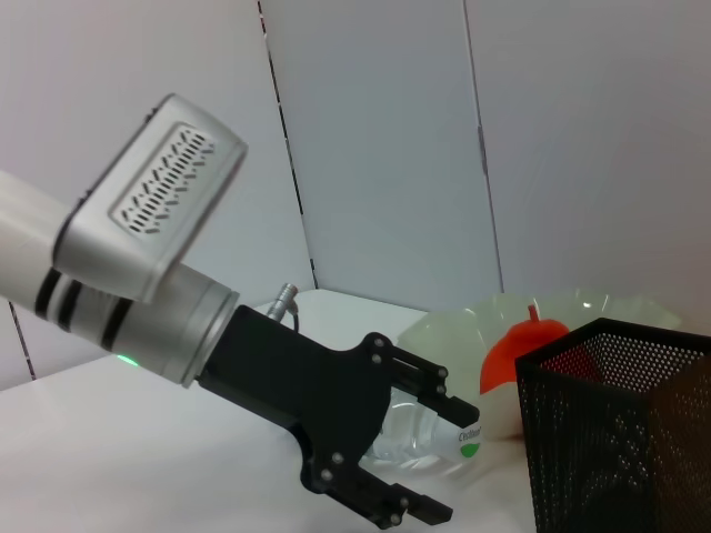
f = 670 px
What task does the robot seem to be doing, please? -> Reaching to pick up a bottle
Need depth of the bottle located at <429, 436> from the camera. Report lengths in cm. -> Roughly 44.5 centimeters from the viewpoint.
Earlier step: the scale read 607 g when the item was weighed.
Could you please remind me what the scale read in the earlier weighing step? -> The scale read 607 g.
Can you measure the surface at <511, 474> to the surface at <169, 67>? Report lengths in cm. -> It comes to 67.3 centimeters.
Hey, which is nearer the camera, the surface at <169, 67> or the surface at <511, 474>? -> Going with the surface at <511, 474>.
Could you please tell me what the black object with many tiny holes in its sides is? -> A mesh container
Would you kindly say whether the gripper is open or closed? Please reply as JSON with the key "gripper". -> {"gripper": "open"}
The surface at <633, 58> to the bottle located at <429, 436>, how far? Report lengths in cm. -> They're about 31.0 centimeters apart.
